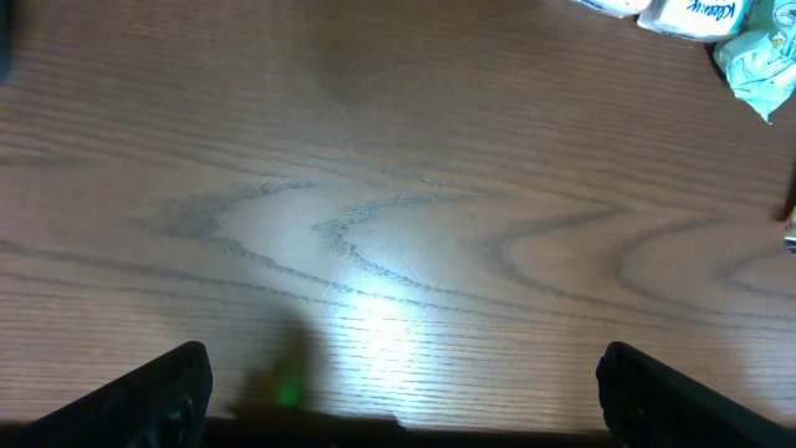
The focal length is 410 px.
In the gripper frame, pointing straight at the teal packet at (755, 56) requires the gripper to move up.
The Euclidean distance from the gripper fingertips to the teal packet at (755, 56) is 11.8 in.
